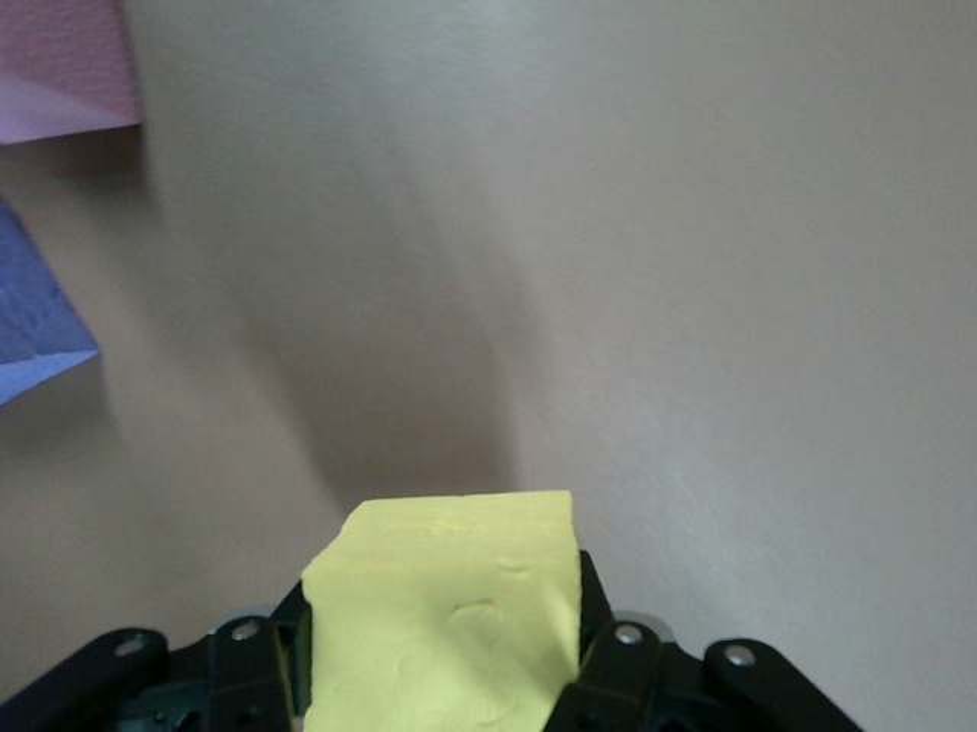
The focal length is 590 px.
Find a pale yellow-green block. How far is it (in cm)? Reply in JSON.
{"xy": [443, 598], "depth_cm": 11.9}
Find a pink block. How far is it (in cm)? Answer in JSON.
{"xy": [66, 72], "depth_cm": 18.3}
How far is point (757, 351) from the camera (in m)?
0.223
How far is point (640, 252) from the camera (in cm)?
21.8
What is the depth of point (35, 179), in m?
0.220
